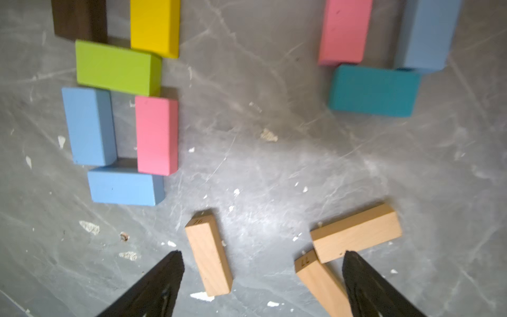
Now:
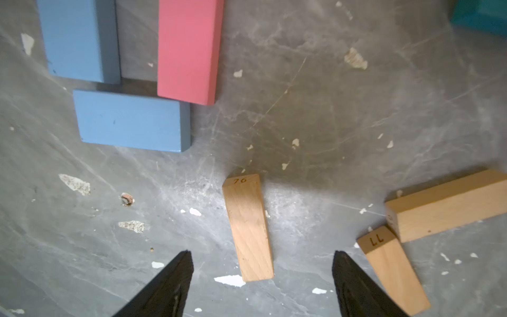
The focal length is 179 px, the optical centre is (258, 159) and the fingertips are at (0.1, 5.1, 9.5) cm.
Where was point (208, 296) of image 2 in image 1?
[187, 309]
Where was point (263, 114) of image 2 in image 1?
[212, 174]
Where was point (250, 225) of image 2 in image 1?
[207, 253]
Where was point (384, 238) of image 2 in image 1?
[309, 259]
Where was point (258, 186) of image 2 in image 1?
[212, 223]
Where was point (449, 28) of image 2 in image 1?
[329, 111]
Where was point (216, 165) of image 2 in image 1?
[183, 210]
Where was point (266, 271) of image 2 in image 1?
[223, 288]
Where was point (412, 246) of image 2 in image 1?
[336, 265]
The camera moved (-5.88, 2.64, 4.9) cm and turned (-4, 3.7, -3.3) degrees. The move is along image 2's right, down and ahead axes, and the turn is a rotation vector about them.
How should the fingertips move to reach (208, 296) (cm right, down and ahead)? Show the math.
Match in image 1: (187, 309)
Lens distortion: small
With the camera's turn undone = (187, 309) rotated by (4, -3.7, 3.3) degrees = (169, 288)
Disparity in x = 169 - 208 = -39 px
Pixels from centre = 169 - 258 = -89 px
Depth = (focal length × move right - pixels from centre × move ahead) / disparity = (179 × (-5.88) - (-89) × 4.9) / (-39) = (-1052.52 - (-436.1)) / (-39) = -616.42 / (-39) = 15.8 cm
Right of the camera ≈ -4.5 cm
Down from the camera ≈ 11.4 cm
From the fingertips = (right, down, depth) - fingertips = (-4.5, 11.4, 15.8) - (0.1, 5.1, 9.5) = (-4.6, 6.3, 6.3) cm
Between the fingers? no
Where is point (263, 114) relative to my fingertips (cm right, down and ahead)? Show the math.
Match in image 1: (212, 174)
Lens distortion: small
With the camera's turn undone = (212, 174) rotated by (4, -3.7, 3.3) degrees = (199, 159)
Disparity in x = 199 - 263 = -64 px
Pixels from centre = 199 - 258 = -59 px
Depth = (focal length × move right - pixels from centre × move ahead) / disparity = (179 × (-5.88) - (-59) × 4.9) / (-64) = (-1052.52 - (-289.1)) / (-64) = -763.42 / (-64) = 11.9 cm
Right of the camera ≈ 0.4 cm
Down from the camera ≈ -2.8 cm
From the fingertips = (right, down, depth) - fingertips = (0.4, -2.8, 11.9) - (0.1, 5.1, 9.5) = (0.3, -7.9, 2.4) cm
Between the fingers? no
